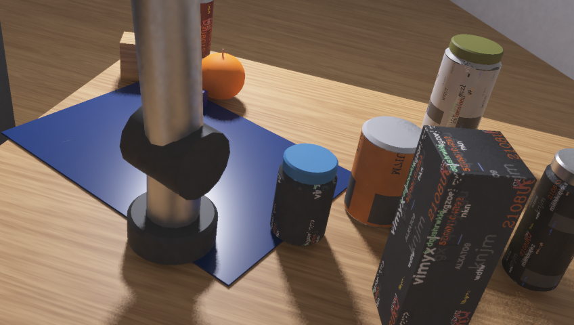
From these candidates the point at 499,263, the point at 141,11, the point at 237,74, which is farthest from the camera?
the point at 237,74

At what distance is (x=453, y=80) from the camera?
77.0 cm

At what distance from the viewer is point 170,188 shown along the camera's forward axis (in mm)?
500

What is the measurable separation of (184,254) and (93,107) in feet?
1.073

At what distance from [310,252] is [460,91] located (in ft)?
1.088

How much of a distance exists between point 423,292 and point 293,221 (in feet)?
0.512

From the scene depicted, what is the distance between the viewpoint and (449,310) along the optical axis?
1.611ft

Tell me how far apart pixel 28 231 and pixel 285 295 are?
264mm

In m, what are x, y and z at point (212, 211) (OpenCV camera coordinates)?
(-0.075, 0.050, 0.573)

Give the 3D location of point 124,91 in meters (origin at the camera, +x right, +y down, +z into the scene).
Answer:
(-0.236, -0.104, 0.825)

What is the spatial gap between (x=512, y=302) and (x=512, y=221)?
181 mm

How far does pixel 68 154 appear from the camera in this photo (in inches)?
26.68

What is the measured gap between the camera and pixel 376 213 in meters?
0.633

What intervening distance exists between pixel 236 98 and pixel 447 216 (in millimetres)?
494

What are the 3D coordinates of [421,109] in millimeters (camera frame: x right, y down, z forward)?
(218, -86, 918)

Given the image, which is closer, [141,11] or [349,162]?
[141,11]

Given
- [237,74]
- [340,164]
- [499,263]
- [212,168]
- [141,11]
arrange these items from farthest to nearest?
1. [237,74]
2. [340,164]
3. [499,263]
4. [212,168]
5. [141,11]

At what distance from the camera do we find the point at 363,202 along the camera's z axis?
63.3 centimetres

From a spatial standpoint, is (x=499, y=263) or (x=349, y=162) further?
(x=349, y=162)

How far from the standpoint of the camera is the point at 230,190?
664mm

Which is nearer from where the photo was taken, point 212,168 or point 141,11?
point 141,11

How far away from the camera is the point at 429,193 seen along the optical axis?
44.1 cm

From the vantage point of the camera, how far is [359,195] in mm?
634
